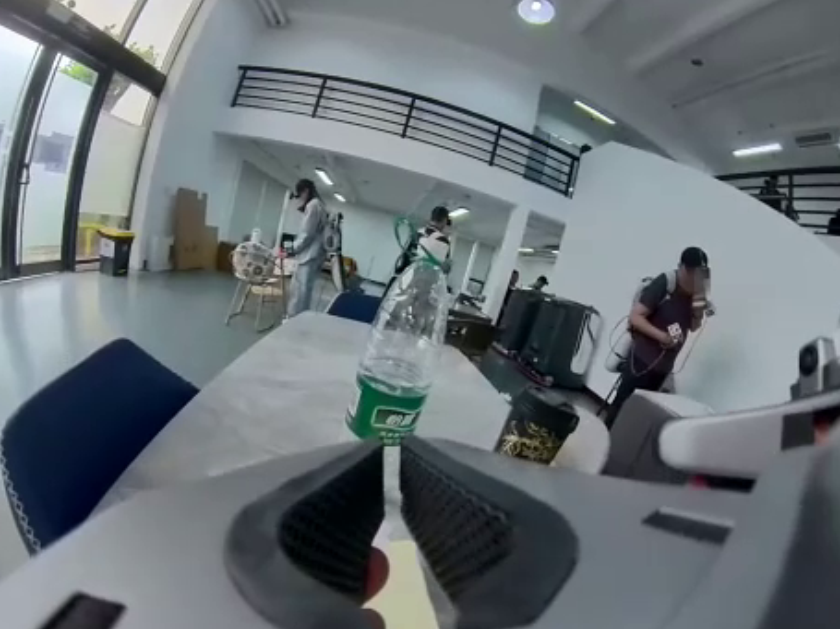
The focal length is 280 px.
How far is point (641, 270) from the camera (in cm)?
260.0
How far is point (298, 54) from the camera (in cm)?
375.9
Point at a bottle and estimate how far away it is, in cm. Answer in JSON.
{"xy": [396, 373], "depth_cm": 28.4}
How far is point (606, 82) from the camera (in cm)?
376.4
